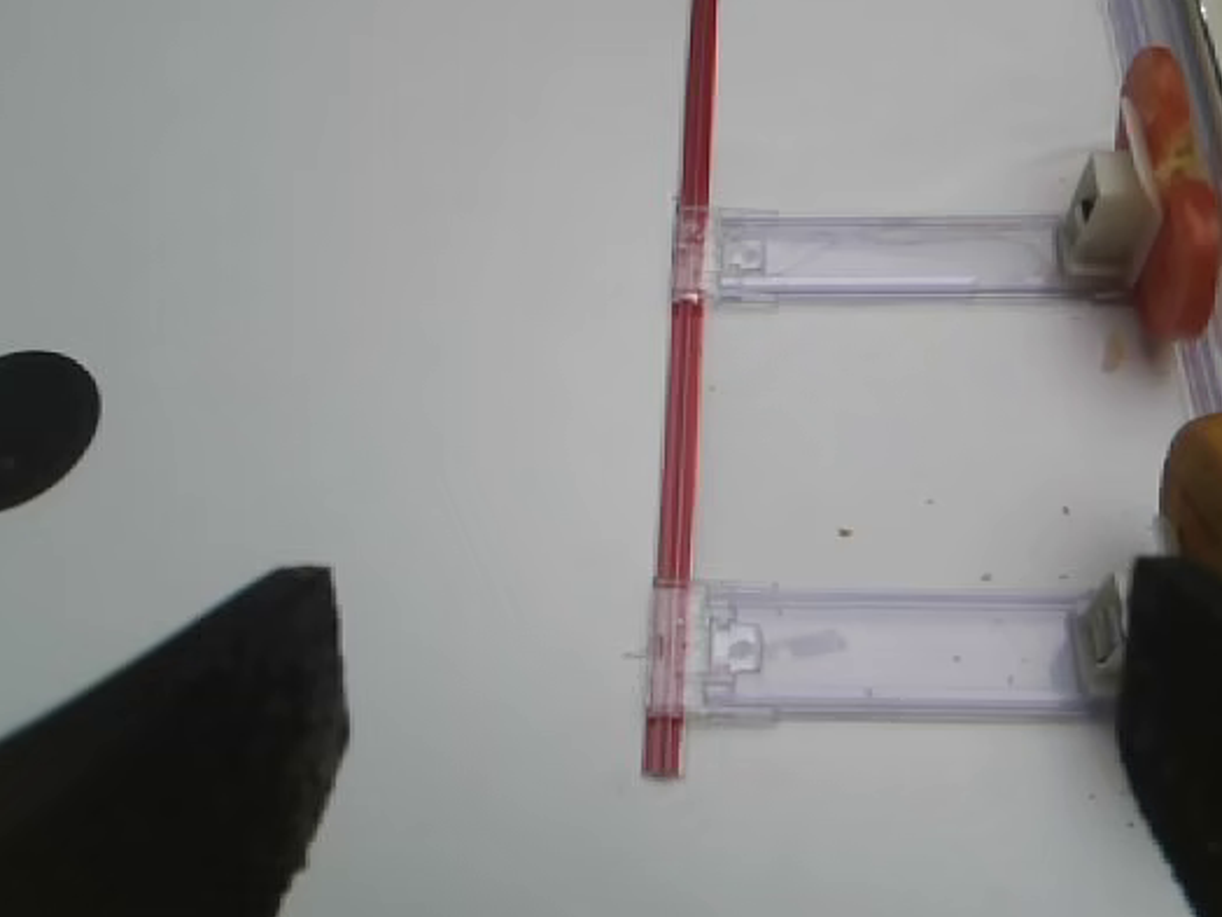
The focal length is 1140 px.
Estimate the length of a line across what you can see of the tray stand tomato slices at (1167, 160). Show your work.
Physical size ≈ 9.3 cm
Edges: (1156, 46), (1186, 337)
Size in pixels = √((1186 − 1156)² + (337 − 46)²) = 293 px
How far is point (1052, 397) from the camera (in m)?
0.363
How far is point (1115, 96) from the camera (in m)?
0.426
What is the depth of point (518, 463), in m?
0.359
